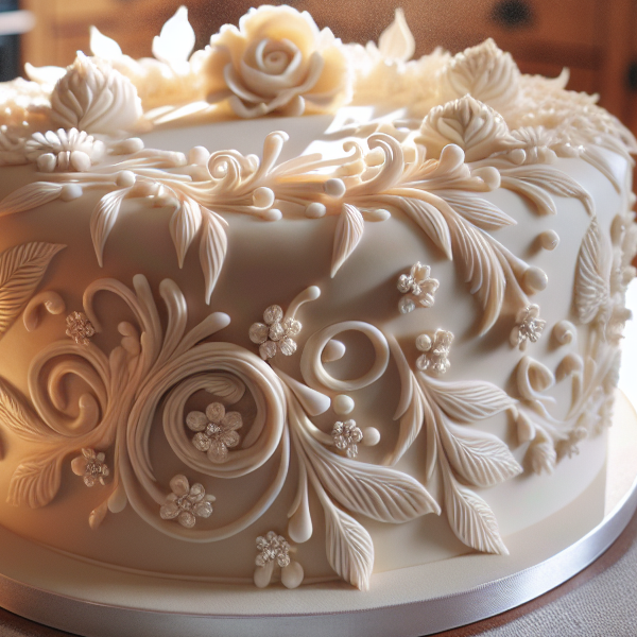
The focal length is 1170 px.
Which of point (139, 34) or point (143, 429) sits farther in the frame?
point (139, 34)

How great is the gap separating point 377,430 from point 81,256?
24 cm

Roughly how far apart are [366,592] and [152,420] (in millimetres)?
196

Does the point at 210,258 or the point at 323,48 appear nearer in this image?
the point at 210,258

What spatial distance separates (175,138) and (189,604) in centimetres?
37

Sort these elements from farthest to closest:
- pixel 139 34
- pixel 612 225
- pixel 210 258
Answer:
1. pixel 139 34
2. pixel 612 225
3. pixel 210 258

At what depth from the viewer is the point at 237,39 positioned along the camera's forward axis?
0.99 metres

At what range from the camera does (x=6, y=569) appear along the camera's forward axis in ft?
2.87

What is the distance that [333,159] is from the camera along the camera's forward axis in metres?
0.88

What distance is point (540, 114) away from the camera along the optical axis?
1.01m

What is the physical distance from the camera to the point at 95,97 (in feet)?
3.03

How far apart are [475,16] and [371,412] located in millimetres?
2092

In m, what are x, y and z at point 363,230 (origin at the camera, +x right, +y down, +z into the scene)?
(0.03, -0.06, 0.81)

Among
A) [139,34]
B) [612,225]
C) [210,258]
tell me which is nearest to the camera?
[210,258]

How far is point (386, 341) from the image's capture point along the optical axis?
83 centimetres

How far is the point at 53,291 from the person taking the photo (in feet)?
2.78

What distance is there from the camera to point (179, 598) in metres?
0.84

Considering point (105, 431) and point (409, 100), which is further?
point (409, 100)

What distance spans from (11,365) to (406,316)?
0.99 ft

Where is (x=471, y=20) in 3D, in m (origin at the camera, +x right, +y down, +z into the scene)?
(0.37, -0.71, 2.77)

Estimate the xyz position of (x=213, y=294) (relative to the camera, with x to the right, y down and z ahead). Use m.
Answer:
(-0.07, -0.02, 0.81)

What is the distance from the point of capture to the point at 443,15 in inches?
111

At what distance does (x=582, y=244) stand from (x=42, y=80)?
0.52 m
